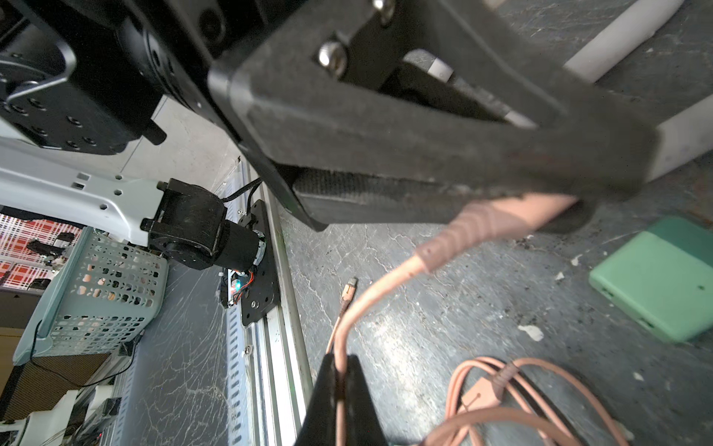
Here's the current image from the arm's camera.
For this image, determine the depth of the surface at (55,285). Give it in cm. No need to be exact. 49 centimetres, roughly.
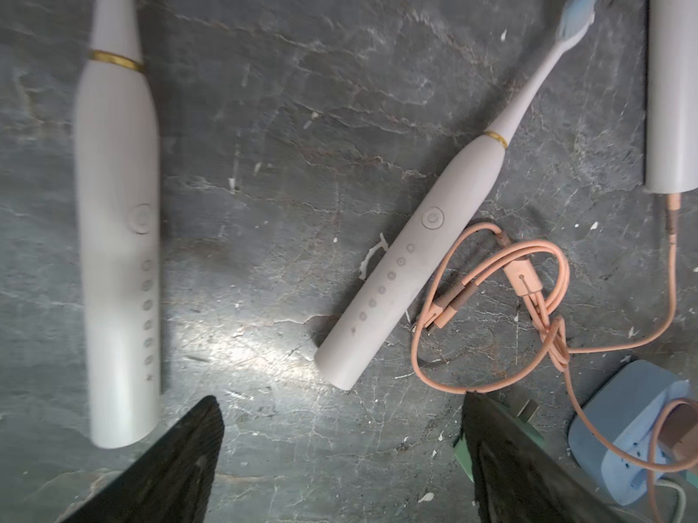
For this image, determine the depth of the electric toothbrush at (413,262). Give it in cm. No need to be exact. 14 centimetres, roughly.
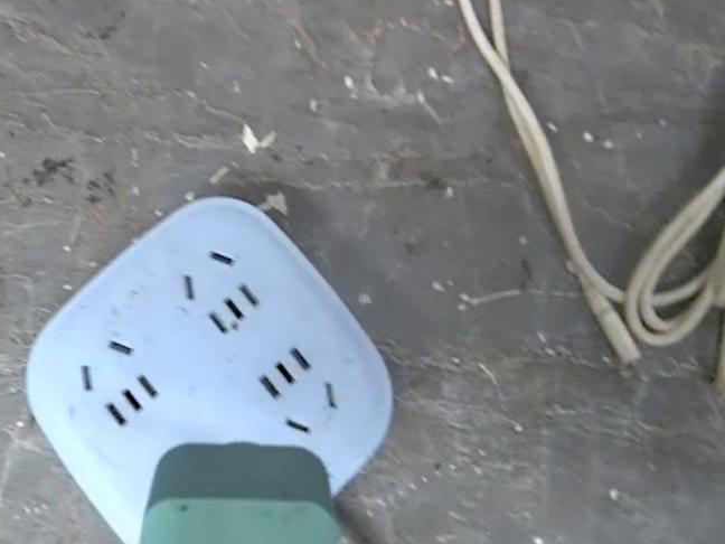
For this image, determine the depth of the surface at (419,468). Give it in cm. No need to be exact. 26 centimetres, roughly.
